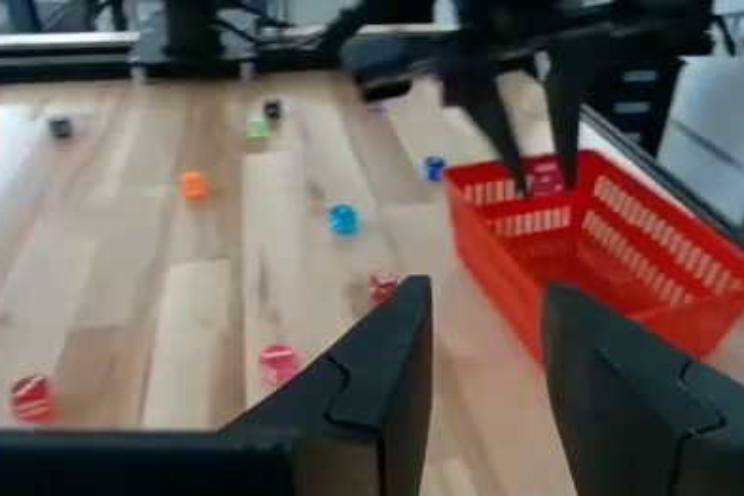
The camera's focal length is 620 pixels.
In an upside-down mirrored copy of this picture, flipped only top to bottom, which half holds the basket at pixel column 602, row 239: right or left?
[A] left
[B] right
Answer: B
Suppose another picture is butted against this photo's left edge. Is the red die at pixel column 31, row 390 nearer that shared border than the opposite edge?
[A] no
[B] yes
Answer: B
